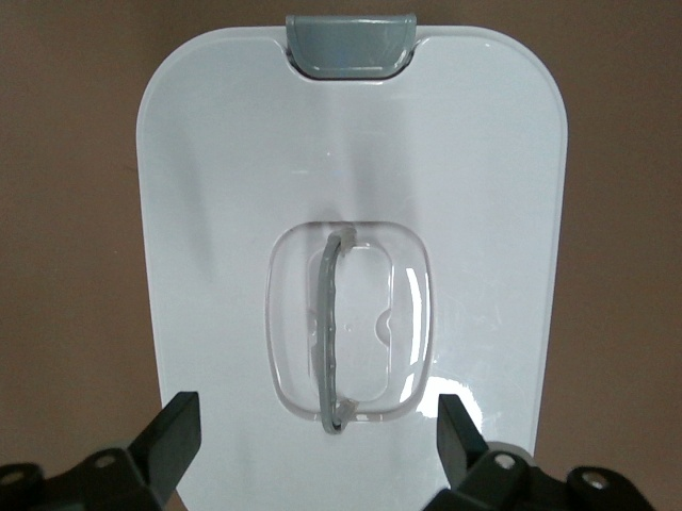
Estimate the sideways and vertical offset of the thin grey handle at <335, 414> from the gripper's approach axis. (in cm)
0.5 cm right / 3.3 cm down.

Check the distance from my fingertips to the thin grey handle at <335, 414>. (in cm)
7.9 cm.

